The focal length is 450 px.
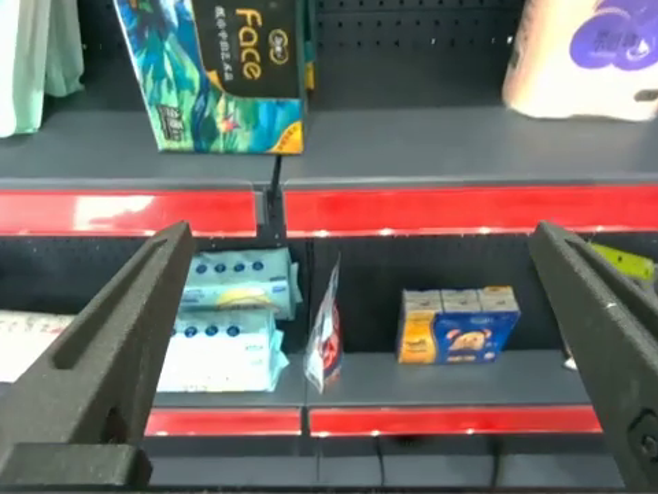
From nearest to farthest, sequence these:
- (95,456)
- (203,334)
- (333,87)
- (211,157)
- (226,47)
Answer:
(95,456), (226,47), (211,157), (333,87), (203,334)

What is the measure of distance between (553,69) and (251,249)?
1.749 feet

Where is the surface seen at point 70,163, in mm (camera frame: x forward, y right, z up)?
(430, -246, 79)

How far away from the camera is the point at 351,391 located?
0.713 m

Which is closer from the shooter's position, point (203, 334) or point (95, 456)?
point (95, 456)

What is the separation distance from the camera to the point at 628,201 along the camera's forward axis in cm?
38.7

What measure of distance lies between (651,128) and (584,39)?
0.119m

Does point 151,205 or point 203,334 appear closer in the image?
point 151,205

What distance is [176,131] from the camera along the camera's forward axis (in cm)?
42.6

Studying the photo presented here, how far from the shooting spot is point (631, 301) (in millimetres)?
94

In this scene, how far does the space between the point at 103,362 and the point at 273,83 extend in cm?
34.3

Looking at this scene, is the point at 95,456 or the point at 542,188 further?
the point at 542,188

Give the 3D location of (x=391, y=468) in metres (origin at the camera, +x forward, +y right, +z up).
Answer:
(0.977, 0.137, -0.486)

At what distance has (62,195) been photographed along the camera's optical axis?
16.29 inches

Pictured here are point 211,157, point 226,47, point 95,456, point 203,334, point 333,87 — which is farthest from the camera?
point 203,334

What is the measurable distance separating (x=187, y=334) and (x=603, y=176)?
0.587 m

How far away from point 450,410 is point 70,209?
57.9 cm

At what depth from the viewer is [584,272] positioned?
0.103 m

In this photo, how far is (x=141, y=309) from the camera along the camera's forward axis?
0.096 metres

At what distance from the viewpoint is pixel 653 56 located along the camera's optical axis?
412 millimetres

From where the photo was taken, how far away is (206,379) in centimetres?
71.8

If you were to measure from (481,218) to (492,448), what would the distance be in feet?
2.644

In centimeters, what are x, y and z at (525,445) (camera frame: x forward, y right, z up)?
(100.8, 44.6, -45.0)
